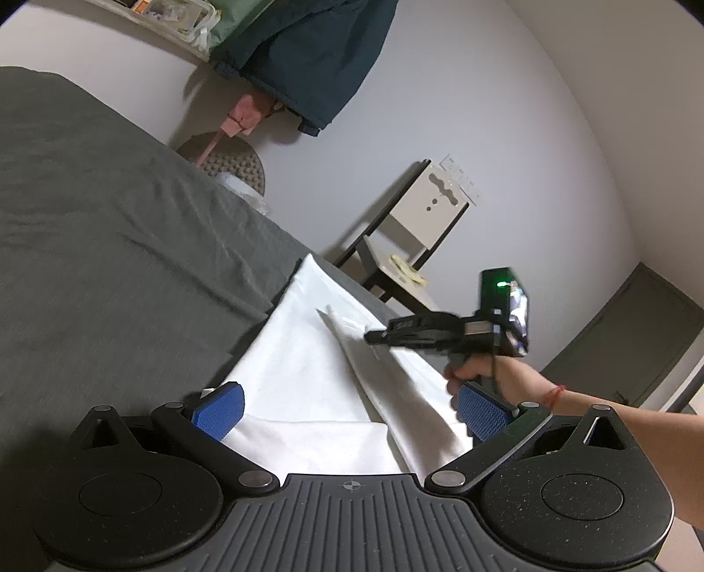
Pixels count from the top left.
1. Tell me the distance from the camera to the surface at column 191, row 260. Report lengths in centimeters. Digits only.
25.2
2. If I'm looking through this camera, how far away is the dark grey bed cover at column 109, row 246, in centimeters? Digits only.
18.8
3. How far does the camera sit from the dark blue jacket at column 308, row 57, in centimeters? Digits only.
86.3
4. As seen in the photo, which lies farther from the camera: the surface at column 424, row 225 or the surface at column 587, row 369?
surface at column 587, row 369
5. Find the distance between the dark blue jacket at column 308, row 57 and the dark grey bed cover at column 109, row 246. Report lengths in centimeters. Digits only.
104.1
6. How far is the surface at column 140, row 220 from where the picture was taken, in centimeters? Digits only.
23.0
